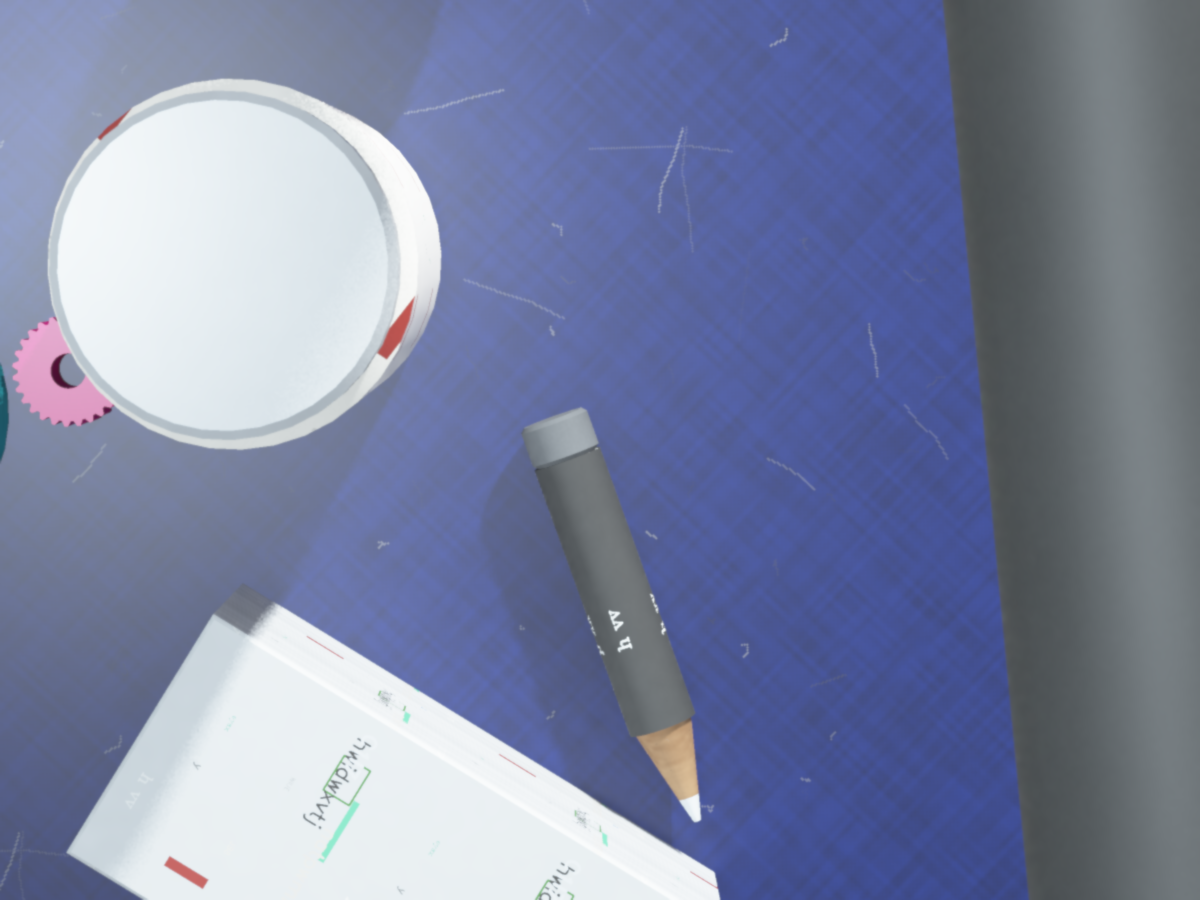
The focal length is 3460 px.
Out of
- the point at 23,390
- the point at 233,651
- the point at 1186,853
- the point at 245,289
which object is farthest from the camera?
the point at 23,390

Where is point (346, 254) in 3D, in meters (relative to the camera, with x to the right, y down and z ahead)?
(-0.050, -0.039, 0.685)

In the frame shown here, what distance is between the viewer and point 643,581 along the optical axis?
0.819 m

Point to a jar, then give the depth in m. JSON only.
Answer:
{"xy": [241, 263], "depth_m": 0.685}

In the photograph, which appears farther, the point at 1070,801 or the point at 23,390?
the point at 23,390

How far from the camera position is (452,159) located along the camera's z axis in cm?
82.5

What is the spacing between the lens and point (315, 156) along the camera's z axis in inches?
26.91

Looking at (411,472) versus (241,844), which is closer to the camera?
(241,844)

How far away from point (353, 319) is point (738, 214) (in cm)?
16.5

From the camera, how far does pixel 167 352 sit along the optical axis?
686mm

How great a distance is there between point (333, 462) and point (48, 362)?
72 millimetres

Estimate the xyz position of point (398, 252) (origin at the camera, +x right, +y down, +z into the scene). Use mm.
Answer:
(-40, -39, 690)

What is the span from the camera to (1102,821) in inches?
16.24

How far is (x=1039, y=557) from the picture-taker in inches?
16.44

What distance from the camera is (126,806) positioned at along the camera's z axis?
0.766 metres

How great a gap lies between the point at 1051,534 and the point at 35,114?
45.8 cm

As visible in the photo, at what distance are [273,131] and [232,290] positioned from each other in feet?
0.106

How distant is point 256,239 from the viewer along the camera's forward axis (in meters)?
0.685
